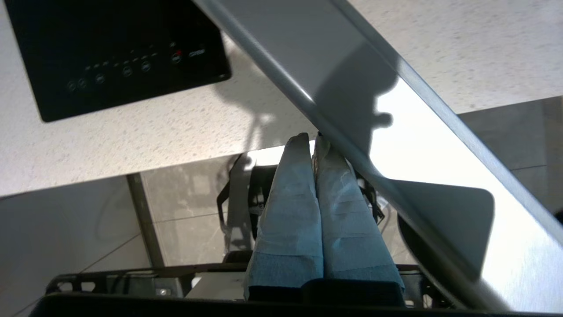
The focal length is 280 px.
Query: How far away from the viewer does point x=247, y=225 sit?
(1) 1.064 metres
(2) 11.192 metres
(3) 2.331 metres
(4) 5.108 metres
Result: 1
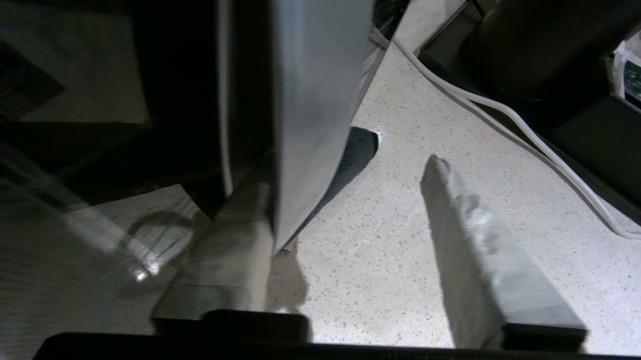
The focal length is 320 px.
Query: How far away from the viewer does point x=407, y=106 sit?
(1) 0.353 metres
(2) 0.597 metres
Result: 1
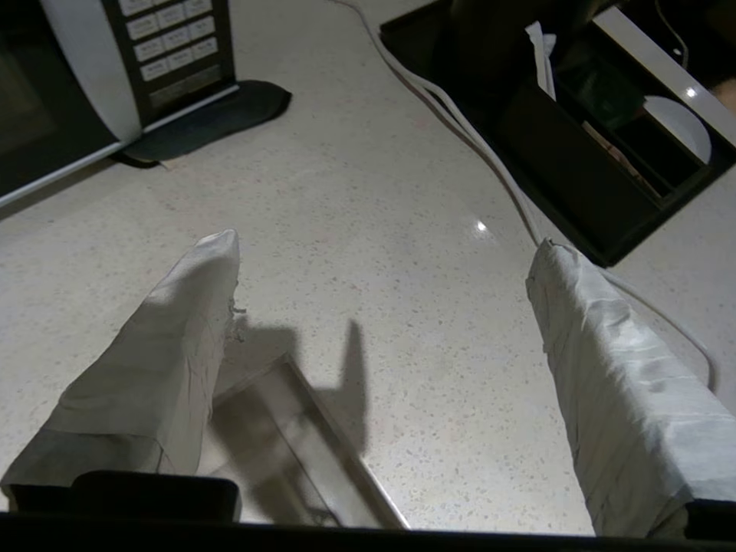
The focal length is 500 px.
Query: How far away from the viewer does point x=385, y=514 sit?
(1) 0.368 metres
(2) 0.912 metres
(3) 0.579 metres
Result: 1
